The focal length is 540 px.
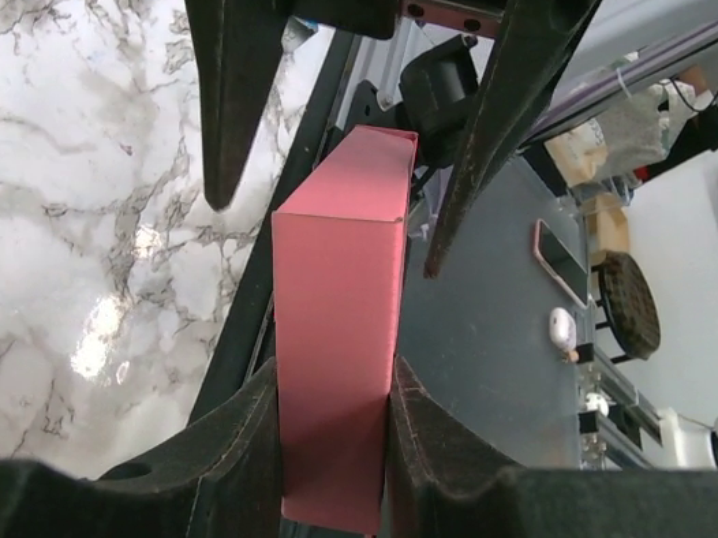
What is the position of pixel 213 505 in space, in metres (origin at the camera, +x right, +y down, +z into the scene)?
(-0.017, 0.028, 0.061)

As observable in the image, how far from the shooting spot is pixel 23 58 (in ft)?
1.051

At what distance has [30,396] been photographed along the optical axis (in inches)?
10.40

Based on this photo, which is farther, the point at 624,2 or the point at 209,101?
the point at 624,2

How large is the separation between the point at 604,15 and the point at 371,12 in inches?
11.16

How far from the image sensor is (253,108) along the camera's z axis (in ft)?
0.574

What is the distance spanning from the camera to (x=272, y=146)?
456 millimetres

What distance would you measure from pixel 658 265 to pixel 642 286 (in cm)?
93.8

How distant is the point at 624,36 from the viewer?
0.387 meters

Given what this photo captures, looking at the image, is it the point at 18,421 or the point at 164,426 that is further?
the point at 164,426

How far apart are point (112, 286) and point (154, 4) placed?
23.0 cm

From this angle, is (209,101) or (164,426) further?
(164,426)

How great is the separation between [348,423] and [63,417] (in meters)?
0.222

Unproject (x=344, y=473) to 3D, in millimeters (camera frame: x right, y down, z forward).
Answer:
(-3, 47, 120)

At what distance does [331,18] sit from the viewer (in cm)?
19.2

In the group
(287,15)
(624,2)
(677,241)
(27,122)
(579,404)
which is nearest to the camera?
(287,15)

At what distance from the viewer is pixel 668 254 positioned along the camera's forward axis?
2482 mm

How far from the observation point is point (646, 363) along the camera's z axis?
2280 mm

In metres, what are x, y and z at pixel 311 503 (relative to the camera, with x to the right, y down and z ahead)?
(-0.011, 0.056, 0.124)

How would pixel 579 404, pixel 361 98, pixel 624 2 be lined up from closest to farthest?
pixel 624 2
pixel 361 98
pixel 579 404

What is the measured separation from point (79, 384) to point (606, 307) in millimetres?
1498

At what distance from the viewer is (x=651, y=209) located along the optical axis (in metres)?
2.663

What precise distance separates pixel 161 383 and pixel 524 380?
46.8 cm
